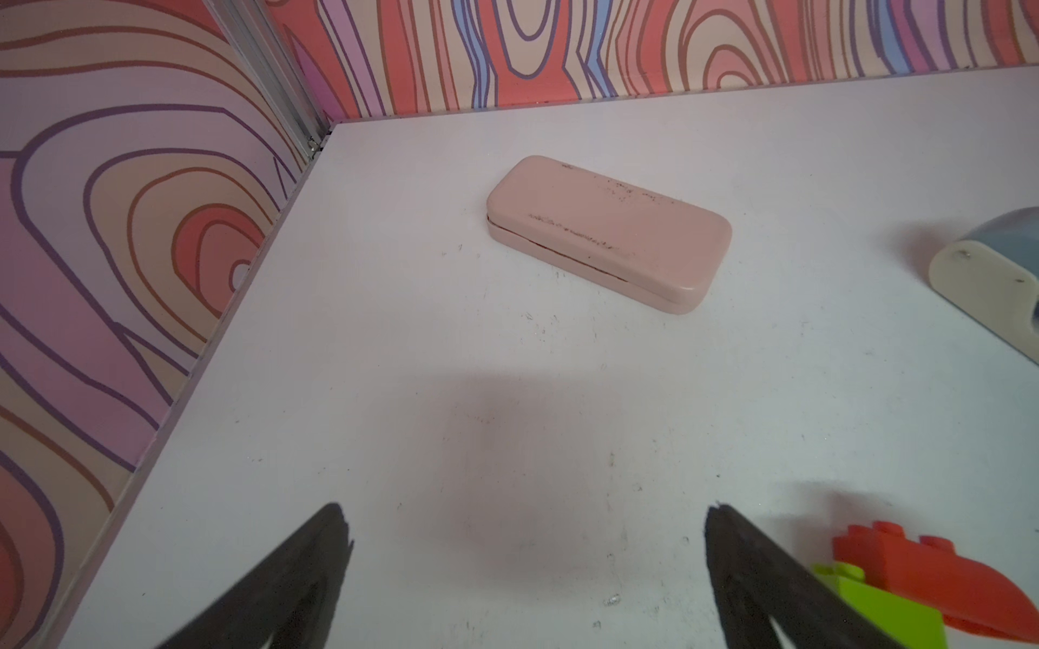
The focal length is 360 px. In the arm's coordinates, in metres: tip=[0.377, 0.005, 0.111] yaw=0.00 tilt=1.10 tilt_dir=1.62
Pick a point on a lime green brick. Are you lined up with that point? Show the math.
Lime green brick: pixel (907, 620)
Where the gripper would land, going straight down: (538, 559)
Error right in the picture ≈ 0.131 m
Error up in the picture ≈ -0.021 m
Picture right, in the arm's axes = (cos(yaw), sin(yaw)) = (cos(0.00), sin(0.00)) = (1.000, 0.000)
Picture up, in the arm's axes = (-sin(yaw), cos(yaw)) = (0.000, 1.000)
Move = error right * picture right + error up * picture up = 0.131 * (1.000, 0.000) + (-0.021) * (0.000, 1.000) = (0.131, -0.021) m
New position = tip + move = (0.377, 0.005) + (0.131, -0.021) = (0.508, -0.016) m
Length of the move = sqrt(0.131^2 + (-0.021)^2) = 0.133 m
Lined up (within 0.02 m)? 0.133 >= 0.02, so no
